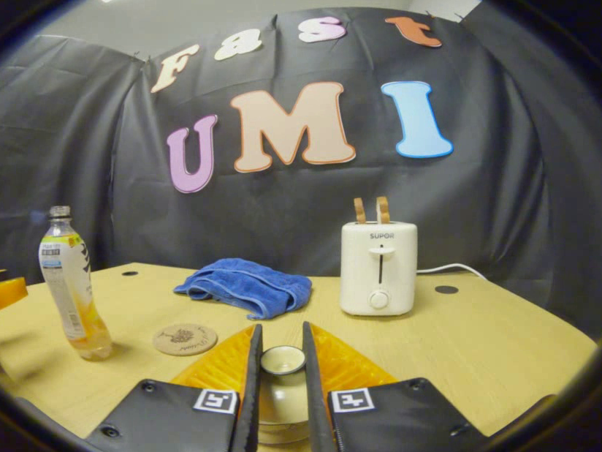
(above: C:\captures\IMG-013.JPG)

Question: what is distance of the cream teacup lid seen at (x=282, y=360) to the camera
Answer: 0.107 m

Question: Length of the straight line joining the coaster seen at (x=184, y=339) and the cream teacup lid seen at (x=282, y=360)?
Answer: 0.243 m

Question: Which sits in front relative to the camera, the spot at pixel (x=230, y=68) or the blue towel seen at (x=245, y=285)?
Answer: the blue towel seen at (x=245, y=285)

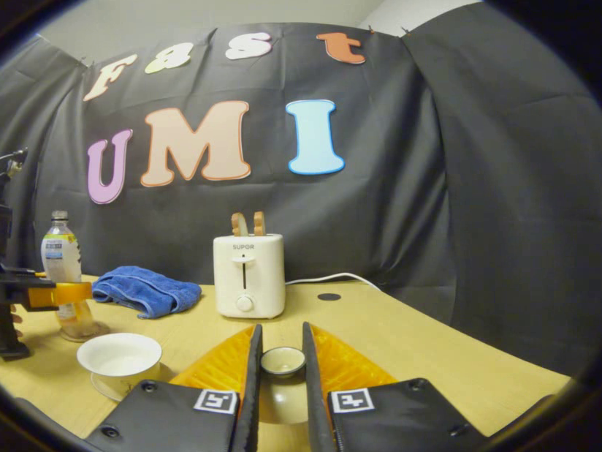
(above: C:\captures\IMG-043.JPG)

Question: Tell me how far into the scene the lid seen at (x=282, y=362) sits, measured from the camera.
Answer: 0.106 m

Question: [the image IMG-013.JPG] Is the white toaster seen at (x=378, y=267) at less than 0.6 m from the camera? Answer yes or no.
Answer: yes

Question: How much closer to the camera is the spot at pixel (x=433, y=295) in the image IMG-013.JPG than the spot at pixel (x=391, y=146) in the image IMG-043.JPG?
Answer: 0.209 m

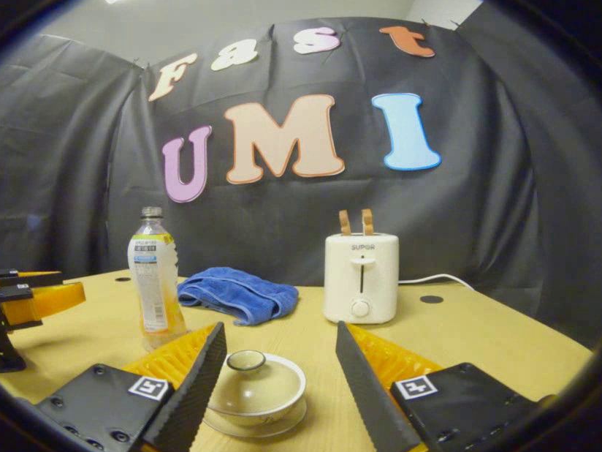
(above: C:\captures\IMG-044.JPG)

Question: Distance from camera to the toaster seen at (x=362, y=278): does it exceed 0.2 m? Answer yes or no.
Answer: yes

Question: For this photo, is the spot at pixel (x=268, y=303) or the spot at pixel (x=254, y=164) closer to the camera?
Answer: the spot at pixel (x=268, y=303)

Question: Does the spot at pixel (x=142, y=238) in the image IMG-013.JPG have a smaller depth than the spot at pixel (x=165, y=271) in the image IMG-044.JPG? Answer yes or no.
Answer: no

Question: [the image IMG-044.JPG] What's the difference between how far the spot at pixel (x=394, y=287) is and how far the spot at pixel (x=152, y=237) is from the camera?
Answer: 0.150 m

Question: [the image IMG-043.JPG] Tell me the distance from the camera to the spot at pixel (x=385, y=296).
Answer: 0.533 m

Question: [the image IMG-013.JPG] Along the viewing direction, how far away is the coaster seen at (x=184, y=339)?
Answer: 0.266 m

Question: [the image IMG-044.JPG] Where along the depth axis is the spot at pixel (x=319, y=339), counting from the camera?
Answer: 0.335 m

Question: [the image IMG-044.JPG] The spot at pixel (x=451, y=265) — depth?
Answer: 0.561 m

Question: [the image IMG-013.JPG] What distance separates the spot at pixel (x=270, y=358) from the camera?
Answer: 0.109 m

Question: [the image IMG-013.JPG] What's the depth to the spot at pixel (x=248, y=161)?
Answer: 0.706 m

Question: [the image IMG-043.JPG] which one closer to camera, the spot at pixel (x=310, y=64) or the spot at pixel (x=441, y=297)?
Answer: the spot at pixel (x=441, y=297)

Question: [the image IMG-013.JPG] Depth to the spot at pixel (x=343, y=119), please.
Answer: 0.643 m

